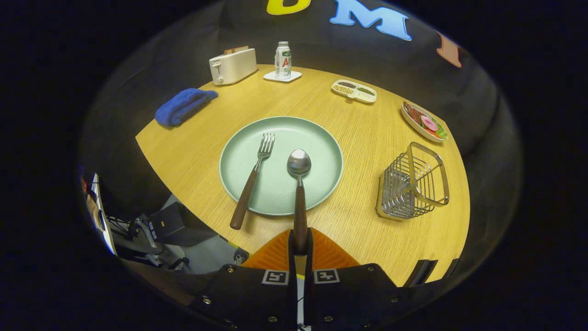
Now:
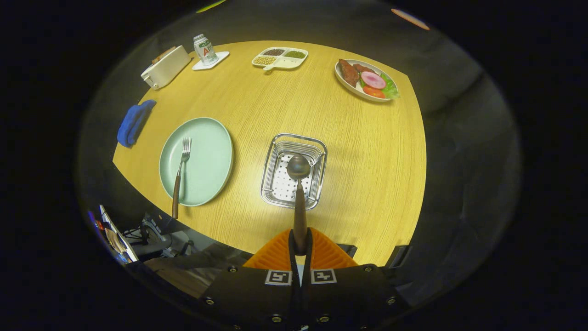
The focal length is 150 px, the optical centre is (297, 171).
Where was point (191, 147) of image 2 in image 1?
[273, 145]
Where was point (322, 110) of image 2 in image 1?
[402, 142]
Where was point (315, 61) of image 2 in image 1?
[382, 101]
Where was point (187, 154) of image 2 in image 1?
[267, 152]
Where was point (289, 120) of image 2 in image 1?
[380, 145]
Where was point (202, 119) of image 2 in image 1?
[293, 119]
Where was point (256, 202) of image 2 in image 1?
[356, 222]
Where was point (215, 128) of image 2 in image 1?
[311, 132]
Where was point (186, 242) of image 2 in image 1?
[180, 258]
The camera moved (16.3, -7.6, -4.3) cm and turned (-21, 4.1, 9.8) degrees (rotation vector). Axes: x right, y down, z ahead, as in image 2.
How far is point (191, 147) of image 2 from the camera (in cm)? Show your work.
Same point in image 1: (273, 145)
Lens distortion: too large to triangulate
Estimated depth ≈ 28.1 cm
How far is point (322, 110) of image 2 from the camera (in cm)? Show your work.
Same point in image 1: (402, 142)
Lens distortion: too large to triangulate
Estimated depth ≈ 31.2 cm
